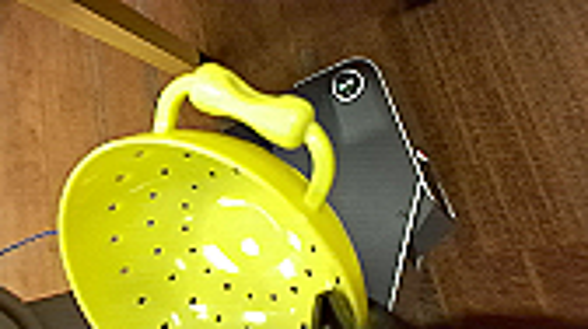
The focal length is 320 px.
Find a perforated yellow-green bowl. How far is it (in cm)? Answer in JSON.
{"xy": [204, 243], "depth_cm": 16.1}
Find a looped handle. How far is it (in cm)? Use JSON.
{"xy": [278, 117], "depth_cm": 12.8}
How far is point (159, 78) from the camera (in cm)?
117.2
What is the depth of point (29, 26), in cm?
165.2
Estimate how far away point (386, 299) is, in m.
0.441
